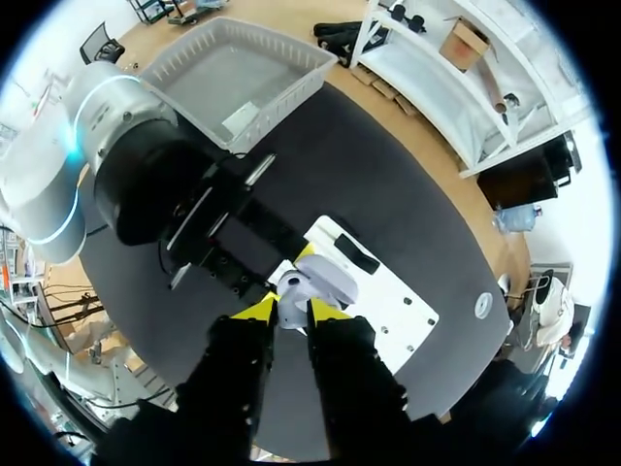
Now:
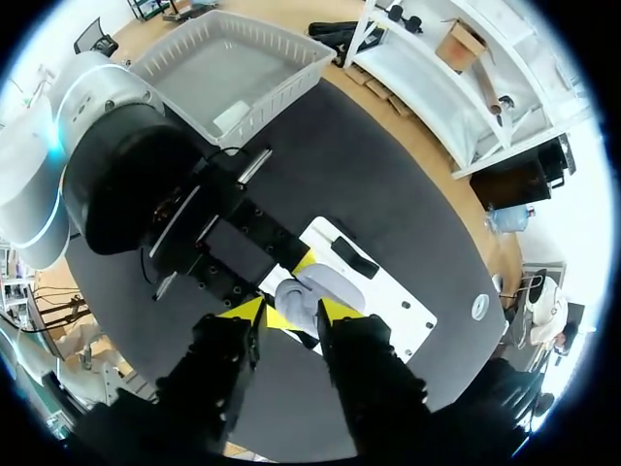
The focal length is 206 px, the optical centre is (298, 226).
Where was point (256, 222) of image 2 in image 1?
[262, 220]
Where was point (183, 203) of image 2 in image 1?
[198, 202]
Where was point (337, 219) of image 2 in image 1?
[340, 218]
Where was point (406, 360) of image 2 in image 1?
[406, 357]
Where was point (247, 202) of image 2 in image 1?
[254, 201]
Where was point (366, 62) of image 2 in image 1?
[371, 62]
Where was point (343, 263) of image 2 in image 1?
[346, 259]
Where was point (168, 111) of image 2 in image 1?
[179, 117]
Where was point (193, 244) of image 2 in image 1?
[205, 239]
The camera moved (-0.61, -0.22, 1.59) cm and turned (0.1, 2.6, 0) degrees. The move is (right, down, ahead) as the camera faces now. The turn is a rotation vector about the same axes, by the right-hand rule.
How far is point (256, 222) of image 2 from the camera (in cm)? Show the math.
Match in image 1: (262, 220)
Lens distortion: small
With the camera's turn undone = (262, 220) rotated by (-0.1, -2.6, 0) degrees = (252, 220)
Shift in x = 252 - 256 = -4 px, too small to triangulate
Depth ≈ 12.4 cm
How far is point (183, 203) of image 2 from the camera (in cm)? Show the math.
Match in image 1: (198, 202)
Lens distortion: too large to triangulate
Depth ≈ 10.6 cm
